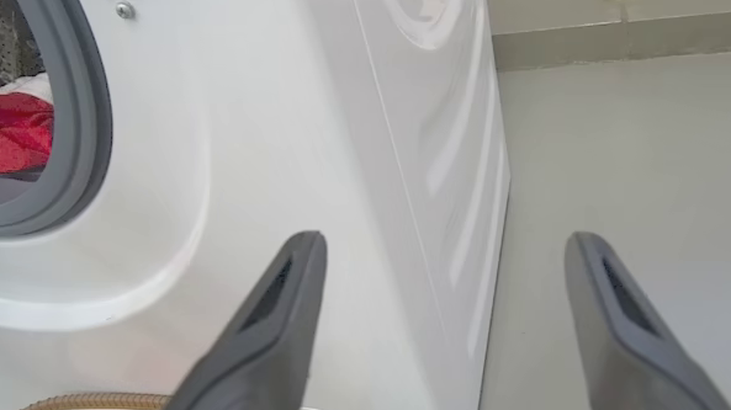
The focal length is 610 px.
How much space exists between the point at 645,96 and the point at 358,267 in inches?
30.13

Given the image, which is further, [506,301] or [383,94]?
[506,301]

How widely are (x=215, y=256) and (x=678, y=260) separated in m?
0.528

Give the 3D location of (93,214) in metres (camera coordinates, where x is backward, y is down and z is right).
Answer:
(-0.418, 0.007, -0.179)

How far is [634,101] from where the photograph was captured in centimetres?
93.1

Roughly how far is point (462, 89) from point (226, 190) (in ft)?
0.941

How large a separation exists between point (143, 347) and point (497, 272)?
1.301 ft

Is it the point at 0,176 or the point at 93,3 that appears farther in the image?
the point at 0,176

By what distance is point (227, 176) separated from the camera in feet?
1.090

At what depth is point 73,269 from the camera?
0.461 metres

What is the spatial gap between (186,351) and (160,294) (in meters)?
0.063

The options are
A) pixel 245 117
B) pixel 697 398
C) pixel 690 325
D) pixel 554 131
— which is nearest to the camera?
pixel 697 398

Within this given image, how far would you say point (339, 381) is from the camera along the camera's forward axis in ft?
1.436

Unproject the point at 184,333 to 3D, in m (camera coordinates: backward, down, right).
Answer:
(-0.445, 0.091, -0.128)

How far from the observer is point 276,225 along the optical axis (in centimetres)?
34.7

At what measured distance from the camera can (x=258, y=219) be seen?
0.348 m

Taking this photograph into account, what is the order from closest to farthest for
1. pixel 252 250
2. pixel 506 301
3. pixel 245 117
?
pixel 245 117 → pixel 252 250 → pixel 506 301

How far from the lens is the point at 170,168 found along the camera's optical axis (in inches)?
14.37

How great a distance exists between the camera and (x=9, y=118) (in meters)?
0.501

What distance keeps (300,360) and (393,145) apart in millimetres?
271

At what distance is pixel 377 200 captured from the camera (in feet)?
1.090

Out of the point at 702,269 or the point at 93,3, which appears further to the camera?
the point at 702,269

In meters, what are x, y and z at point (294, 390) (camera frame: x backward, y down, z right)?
(-0.090, 0.027, -0.010)
